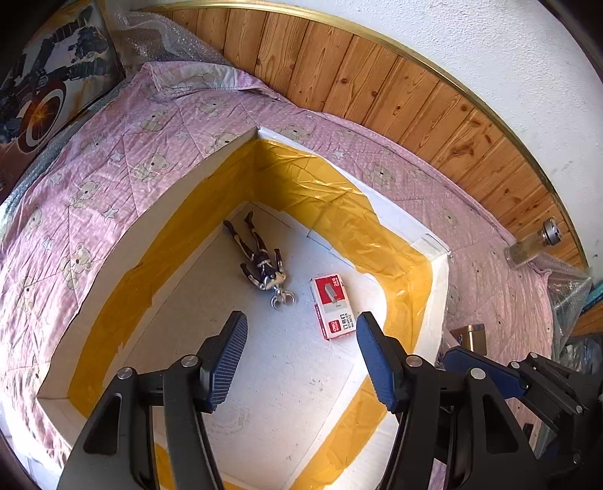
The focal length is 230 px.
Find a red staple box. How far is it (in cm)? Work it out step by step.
Pixel: (332, 304)
Edge pixels: (323, 276), (342, 336)
Size in the image = √((342 − 323)² + (336 − 276)²) = 63 px
Real size ≈ 7.0 cm
Distance from the camera = focal length × real size / size in the image = 230 × 7.0 / 63 = 25.6 cm
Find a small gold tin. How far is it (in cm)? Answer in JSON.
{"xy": [471, 336], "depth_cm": 25.4}
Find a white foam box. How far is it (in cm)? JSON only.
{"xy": [195, 181], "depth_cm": 16.7}
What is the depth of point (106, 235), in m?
0.23
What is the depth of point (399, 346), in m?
0.09
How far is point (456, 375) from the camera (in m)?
0.07
